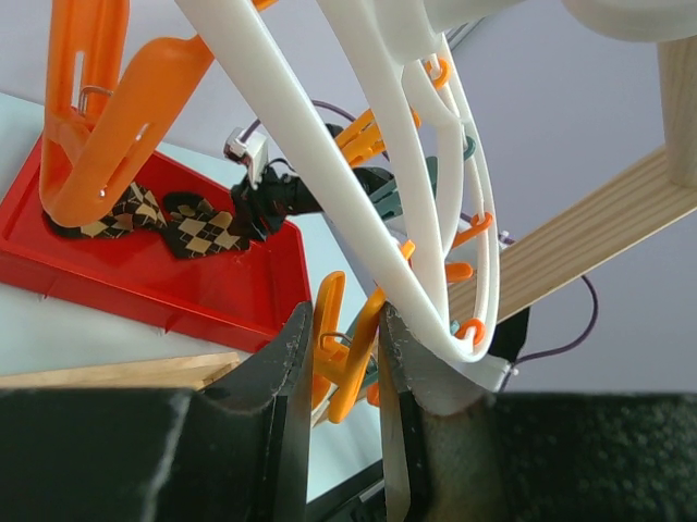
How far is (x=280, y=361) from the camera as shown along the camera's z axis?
98mm

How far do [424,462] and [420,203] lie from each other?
84 mm

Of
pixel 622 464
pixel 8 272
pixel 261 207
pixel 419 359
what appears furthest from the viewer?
pixel 261 207

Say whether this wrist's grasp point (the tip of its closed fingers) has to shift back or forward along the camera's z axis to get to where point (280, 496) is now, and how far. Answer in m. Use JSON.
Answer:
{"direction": "back", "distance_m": 0.071}

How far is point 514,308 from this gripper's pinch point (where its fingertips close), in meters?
0.229

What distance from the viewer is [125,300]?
20.52 inches

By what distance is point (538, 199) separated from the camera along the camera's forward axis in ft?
2.833

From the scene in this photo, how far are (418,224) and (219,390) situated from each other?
7.6 centimetres

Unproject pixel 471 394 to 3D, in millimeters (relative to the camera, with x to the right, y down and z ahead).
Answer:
(19, 23, 76)

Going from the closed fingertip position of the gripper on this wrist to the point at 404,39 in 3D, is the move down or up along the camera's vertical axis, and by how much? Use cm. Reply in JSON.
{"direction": "up", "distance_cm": 7.8}

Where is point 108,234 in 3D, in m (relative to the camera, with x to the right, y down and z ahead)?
(-0.357, -0.041, 0.611)

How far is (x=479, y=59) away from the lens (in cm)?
95.1

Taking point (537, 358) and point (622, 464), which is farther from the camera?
point (537, 358)

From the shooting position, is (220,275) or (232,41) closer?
(232,41)

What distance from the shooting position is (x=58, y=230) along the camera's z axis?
56.3 cm

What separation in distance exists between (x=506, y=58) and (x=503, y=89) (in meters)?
0.067

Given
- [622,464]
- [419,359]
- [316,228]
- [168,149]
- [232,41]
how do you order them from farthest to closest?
[316,228] → [168,149] → [419,359] → [232,41] → [622,464]

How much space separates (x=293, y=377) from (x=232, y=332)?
543 mm

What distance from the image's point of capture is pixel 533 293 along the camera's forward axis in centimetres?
33.4

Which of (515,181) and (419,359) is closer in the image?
(419,359)

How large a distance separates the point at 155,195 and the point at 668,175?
69.9 cm

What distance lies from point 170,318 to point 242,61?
1.786 ft

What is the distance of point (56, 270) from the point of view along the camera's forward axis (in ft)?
1.487

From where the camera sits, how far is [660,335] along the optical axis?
0.745 metres

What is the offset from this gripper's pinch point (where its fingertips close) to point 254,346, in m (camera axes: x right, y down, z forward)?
(-0.155, 0.106, 0.496)

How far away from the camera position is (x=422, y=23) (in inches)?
4.54

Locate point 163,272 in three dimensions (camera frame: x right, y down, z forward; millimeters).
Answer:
(-295, 14, 650)
